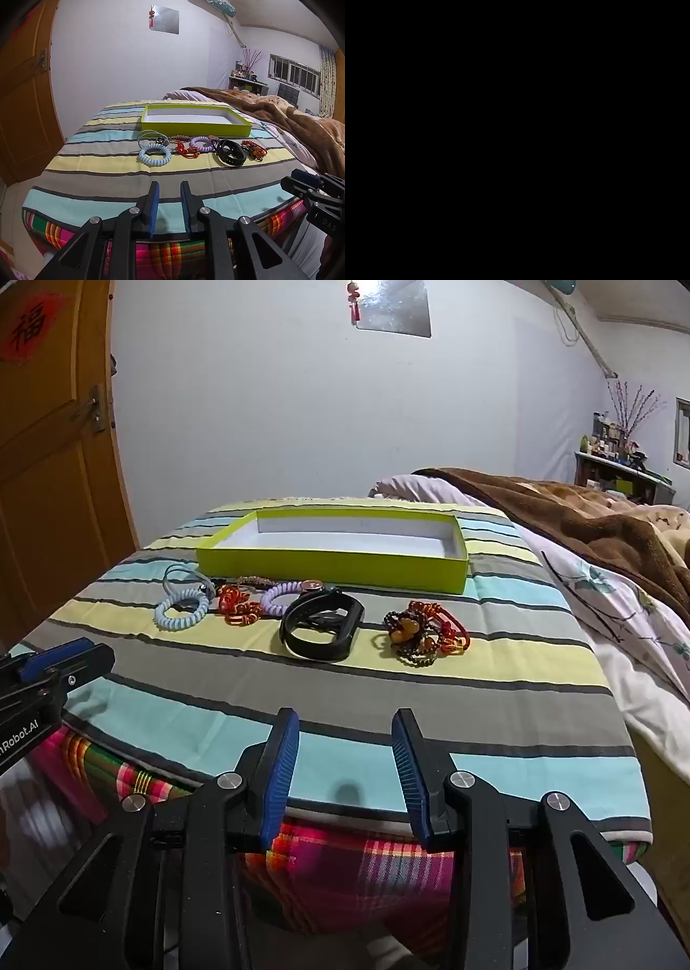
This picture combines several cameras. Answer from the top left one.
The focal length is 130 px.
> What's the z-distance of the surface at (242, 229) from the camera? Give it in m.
Looks like 0.057 meters.
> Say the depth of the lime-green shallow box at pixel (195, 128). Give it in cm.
The camera is 29.0 centimeters from the lime-green shallow box at pixel (195, 128).
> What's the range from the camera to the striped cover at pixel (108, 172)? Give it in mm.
It's about 192 millimeters away.
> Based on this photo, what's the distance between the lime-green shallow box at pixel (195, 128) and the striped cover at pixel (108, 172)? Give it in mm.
202 millimeters or so.
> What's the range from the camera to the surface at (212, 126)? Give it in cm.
That's 29.1 centimeters.
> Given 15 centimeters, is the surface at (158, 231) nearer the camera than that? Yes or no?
yes
